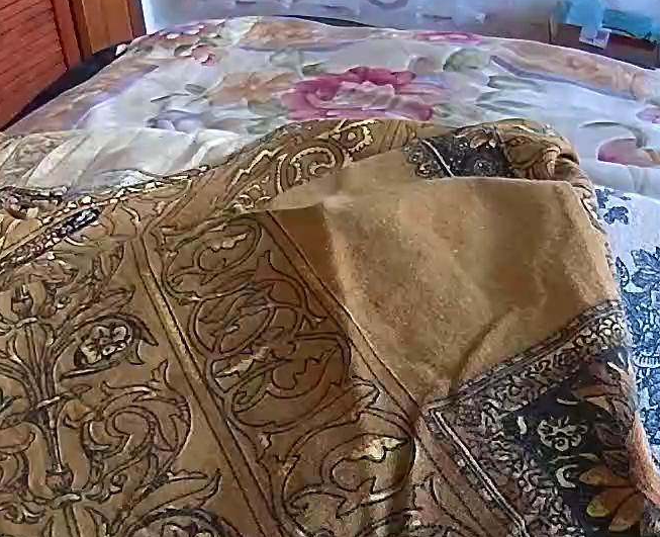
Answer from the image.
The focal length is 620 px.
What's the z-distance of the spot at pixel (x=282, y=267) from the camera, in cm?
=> 16.0
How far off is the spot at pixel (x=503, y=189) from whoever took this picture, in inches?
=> 6.5
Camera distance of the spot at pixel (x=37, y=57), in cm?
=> 108.5
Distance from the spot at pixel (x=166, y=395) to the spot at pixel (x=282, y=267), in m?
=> 0.043
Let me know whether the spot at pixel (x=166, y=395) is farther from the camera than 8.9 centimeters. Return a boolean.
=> true
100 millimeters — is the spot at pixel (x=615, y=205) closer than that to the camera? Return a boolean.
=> false
